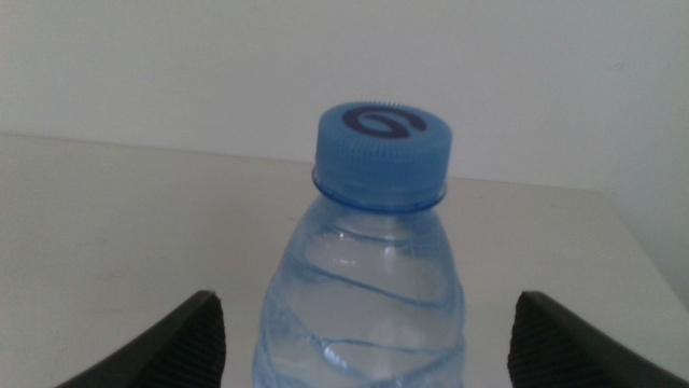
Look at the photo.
[request] How far does the camera sit from the bottle at (357, 263) in cm? A rough figure will do.
[reply] About 33cm.
[request] how wide the blue cap at (383, 140) is in cm? A rough figure will do.
[reply] About 12cm.
[request] What depth would a depth sensor at the camera report for the blue cap at (383, 140) in cm? A rough figure will do.
[reply] About 43cm.
